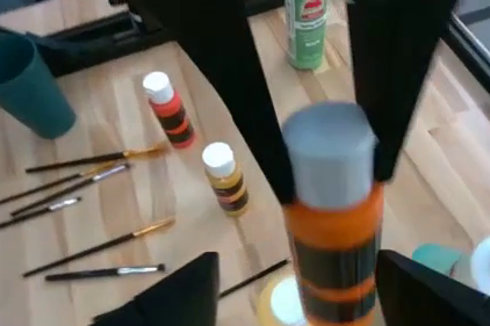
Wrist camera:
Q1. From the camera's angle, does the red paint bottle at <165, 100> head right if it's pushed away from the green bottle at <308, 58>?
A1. No

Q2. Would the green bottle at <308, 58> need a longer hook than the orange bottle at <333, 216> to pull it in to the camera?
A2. Yes

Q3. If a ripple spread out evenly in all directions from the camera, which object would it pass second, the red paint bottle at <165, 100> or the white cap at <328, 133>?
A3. The red paint bottle

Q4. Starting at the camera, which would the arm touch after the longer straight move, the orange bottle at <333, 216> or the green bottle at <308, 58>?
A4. The green bottle

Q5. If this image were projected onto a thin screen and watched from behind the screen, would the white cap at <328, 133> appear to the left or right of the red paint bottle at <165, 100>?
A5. Left

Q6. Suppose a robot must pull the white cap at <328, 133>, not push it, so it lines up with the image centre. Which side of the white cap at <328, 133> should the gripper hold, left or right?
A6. Left

